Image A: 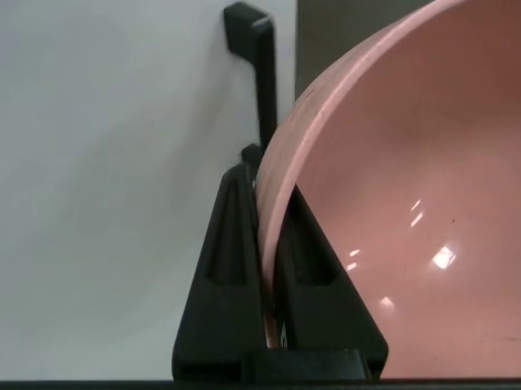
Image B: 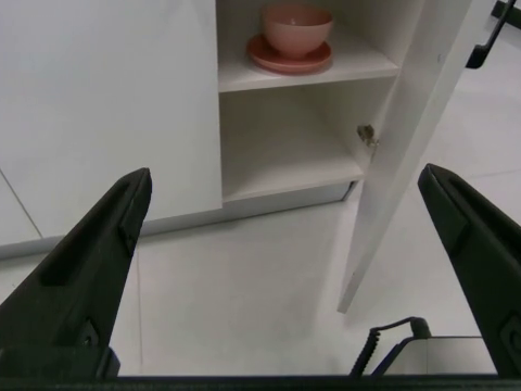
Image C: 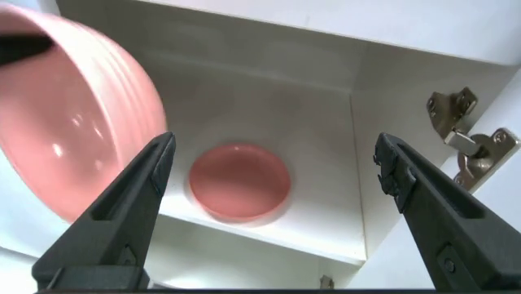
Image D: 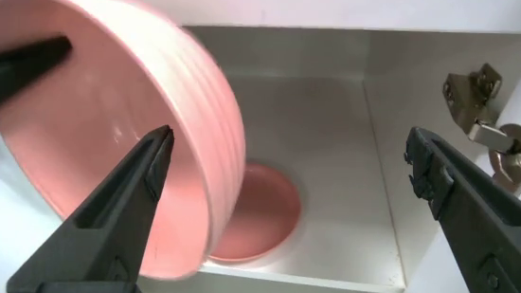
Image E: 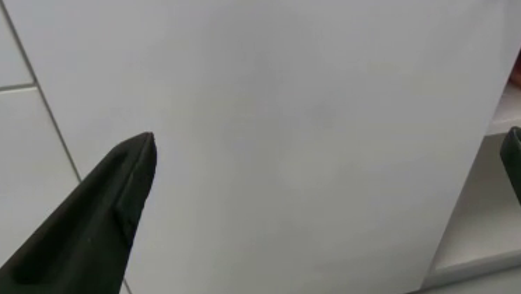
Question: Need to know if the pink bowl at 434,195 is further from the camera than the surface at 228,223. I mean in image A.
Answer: Yes

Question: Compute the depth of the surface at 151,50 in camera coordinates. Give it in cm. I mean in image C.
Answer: 78.4cm

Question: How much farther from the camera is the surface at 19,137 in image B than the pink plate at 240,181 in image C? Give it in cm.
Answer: 14.5cm

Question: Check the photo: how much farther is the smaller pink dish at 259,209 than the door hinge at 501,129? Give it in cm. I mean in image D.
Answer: 23.9cm

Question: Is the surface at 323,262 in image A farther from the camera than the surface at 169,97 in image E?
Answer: No

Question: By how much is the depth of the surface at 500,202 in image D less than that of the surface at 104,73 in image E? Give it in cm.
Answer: 24.3cm

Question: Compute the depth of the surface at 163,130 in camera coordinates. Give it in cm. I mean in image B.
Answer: 65.2cm

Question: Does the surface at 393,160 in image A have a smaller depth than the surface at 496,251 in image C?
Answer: No

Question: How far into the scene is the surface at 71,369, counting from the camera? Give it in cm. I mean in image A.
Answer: 23.5cm

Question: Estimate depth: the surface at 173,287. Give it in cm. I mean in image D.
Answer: 63.4cm

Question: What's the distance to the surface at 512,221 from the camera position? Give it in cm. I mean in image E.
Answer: 72.4cm

